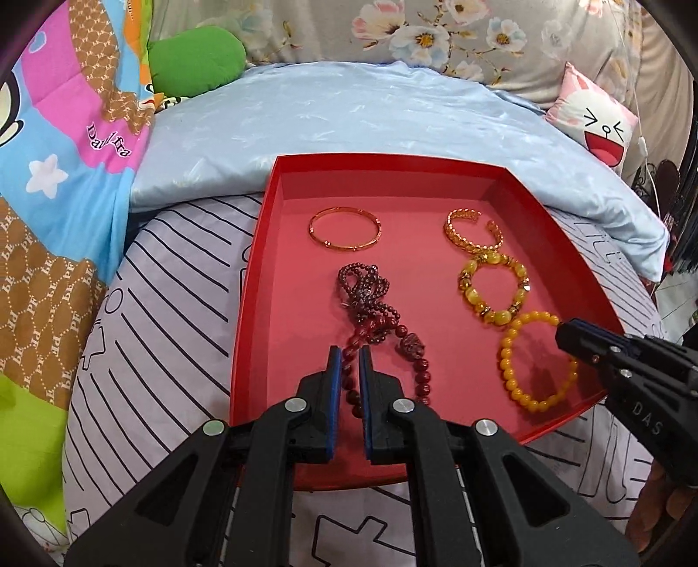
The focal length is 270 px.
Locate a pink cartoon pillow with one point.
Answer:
(598,127)

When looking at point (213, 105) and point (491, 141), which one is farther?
point (213, 105)

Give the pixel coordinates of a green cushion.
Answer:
(191, 60)

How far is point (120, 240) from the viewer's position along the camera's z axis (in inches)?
8.23

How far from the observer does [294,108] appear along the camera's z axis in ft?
1.16

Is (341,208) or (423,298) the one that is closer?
(423,298)

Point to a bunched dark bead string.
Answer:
(364, 287)

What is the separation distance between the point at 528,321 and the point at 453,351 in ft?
0.22

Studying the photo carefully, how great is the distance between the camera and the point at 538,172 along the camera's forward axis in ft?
0.94

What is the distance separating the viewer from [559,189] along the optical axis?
26.7 cm

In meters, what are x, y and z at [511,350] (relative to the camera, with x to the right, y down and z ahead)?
(0.112, 0.046, 0.156)

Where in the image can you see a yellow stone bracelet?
(469, 299)

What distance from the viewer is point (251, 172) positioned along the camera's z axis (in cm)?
22.8

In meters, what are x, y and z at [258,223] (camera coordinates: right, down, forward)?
(-0.055, -0.036, 0.154)

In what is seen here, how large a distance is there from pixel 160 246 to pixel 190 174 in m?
0.08

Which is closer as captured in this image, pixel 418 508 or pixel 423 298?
pixel 418 508

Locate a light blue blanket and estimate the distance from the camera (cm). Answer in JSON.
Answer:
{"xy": [371, 114], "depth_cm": 34.5}

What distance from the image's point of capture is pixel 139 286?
17.8 cm

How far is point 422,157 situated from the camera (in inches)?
8.94

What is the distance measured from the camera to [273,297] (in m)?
0.18

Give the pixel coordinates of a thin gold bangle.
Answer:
(344, 228)

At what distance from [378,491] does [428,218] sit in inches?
8.81

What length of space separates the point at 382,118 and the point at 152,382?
1.324 ft
